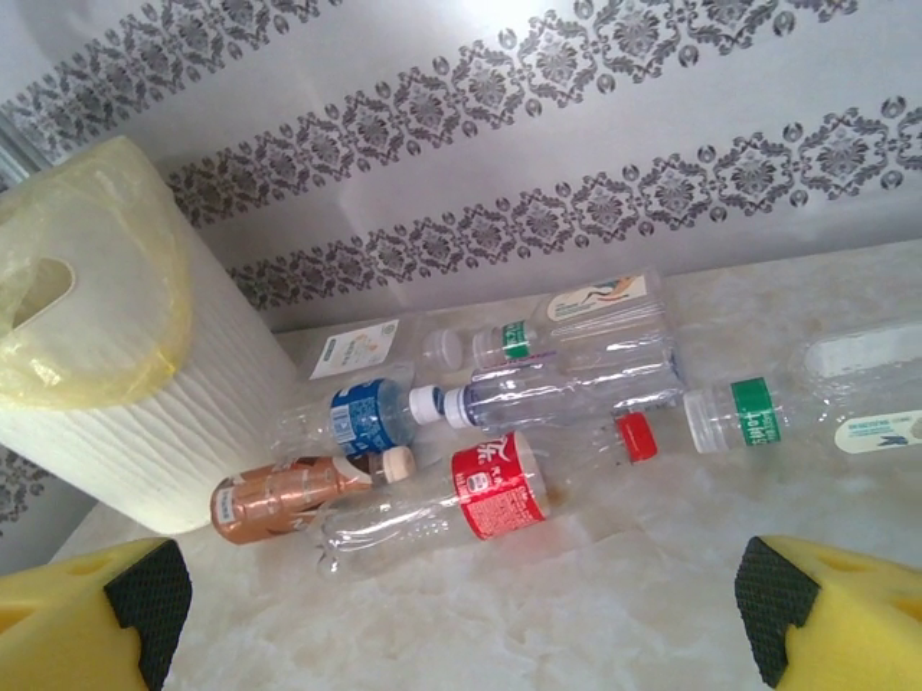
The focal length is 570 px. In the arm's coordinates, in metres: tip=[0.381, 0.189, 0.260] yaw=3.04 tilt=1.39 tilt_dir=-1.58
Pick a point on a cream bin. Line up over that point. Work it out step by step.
Cream bin: at (101, 375)
Going straight down, the gripper lands: below the image
Error right in the image: about -0.321 m
Error up in the image: about 0.269 m
Image right, in the arm's axes = (cos(yaw), sin(yaw)) = (cos(3.04), sin(3.04)) = (-0.995, 0.101)
Image up, in the arm's axes = (-sin(yaw), cos(yaw)) = (-0.101, -0.995)
Move = error right * image right + error up * image up = -0.321 * (-0.995, 0.101) + 0.269 * (-0.101, -0.995) = (0.292, -0.300) m
Goal = tip + move = (0.381, 0.189) + (0.292, -0.300) = (0.673, -0.111) m
Distance to move = sqrt(0.292^2 + (-0.300)^2) = 0.419 m
Already lined up (within 0.02 m)? 0.419 >= 0.02, so no
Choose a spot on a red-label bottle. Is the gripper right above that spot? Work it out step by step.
Red-label bottle: at (497, 490)
Going straight down, the gripper lands: below the image
Error right in the image: about -0.065 m
Error up in the image: about 0.174 m
Image right, in the arm's axes = (cos(yaw), sin(yaw)) = (cos(3.04), sin(3.04)) = (-0.995, 0.101)
Image up, in the arm's axes = (-sin(yaw), cos(yaw)) = (-0.101, -0.995)
Move = error right * image right + error up * image up = -0.065 * (-0.995, 0.101) + 0.174 * (-0.101, -0.995) = (0.047, -0.180) m
Goal = tip + move = (0.381, 0.189) + (0.047, -0.180) = (0.428, 0.009) m
Distance to move = sqrt(0.047^2 + (-0.180)^2) = 0.186 m
Lined up (within 0.02 m)? 0.186 >= 0.02, so no
